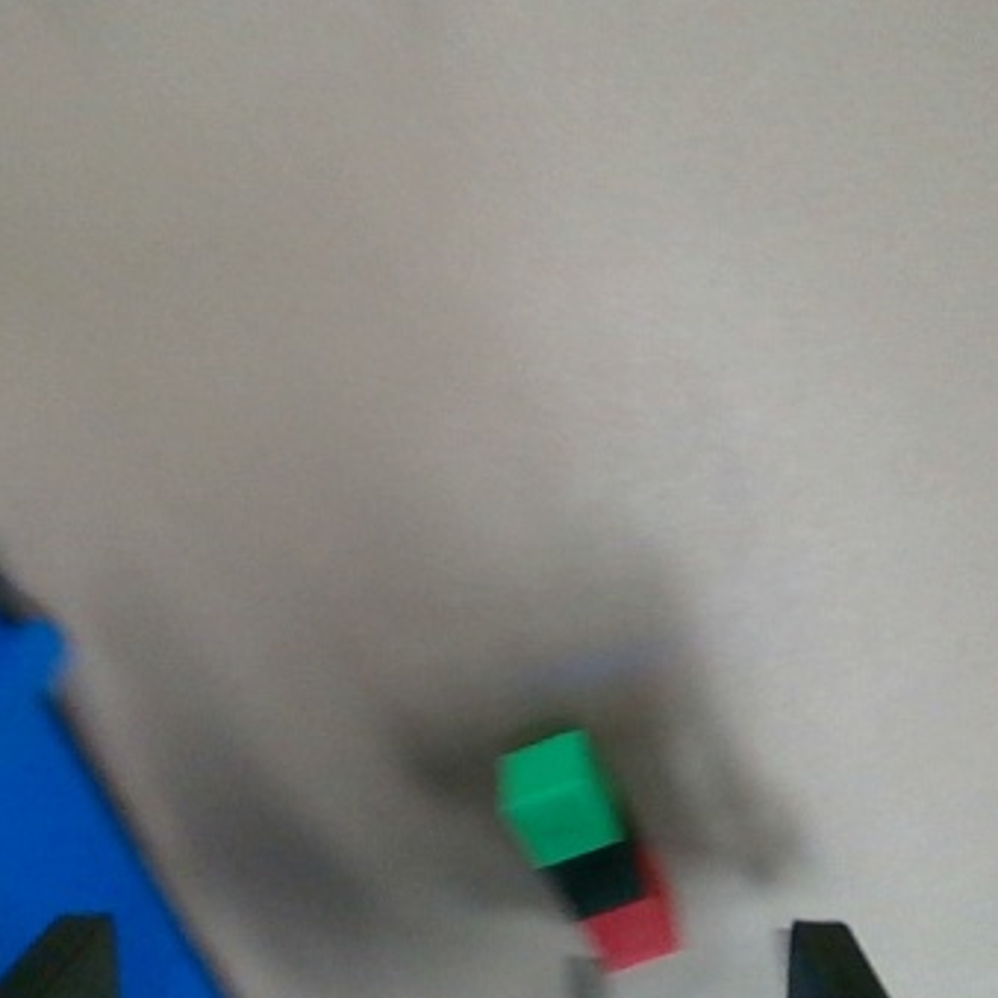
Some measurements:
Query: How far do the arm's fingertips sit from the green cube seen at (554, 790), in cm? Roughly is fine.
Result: 22
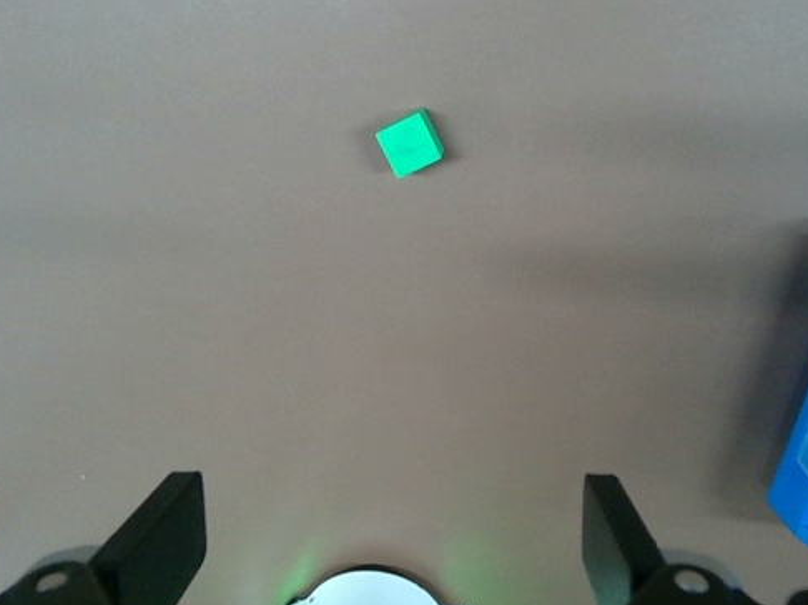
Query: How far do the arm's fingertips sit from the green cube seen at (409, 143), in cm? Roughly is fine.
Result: 32
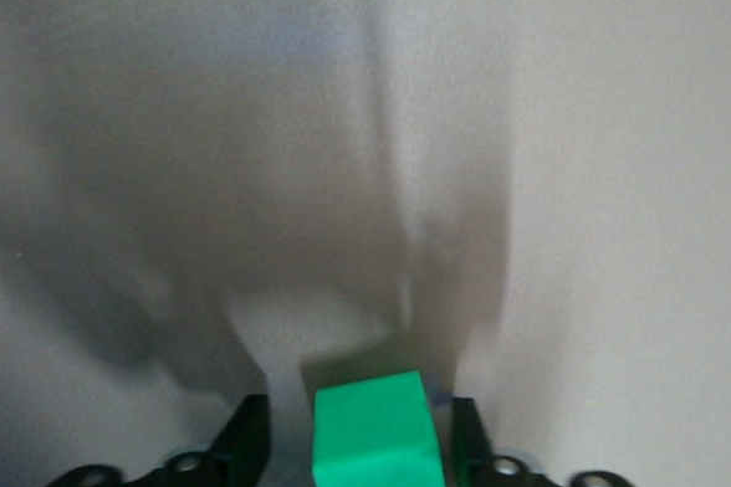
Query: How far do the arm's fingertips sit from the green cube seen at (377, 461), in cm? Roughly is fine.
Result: 4
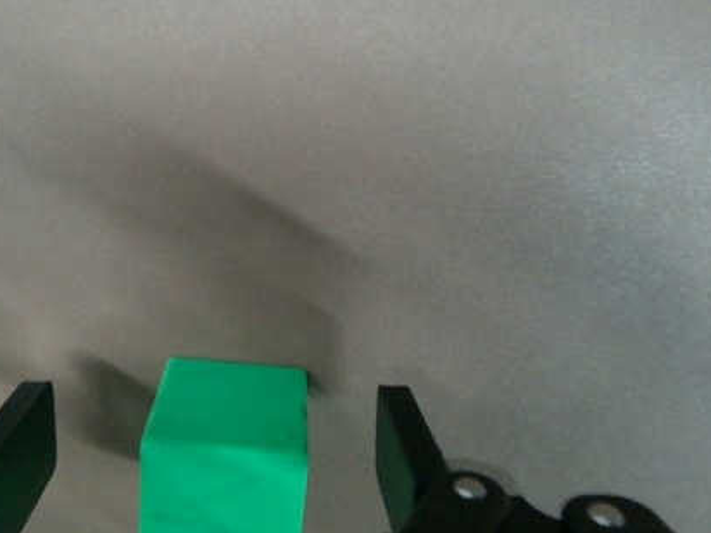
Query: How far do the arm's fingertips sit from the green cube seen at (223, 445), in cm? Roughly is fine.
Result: 4
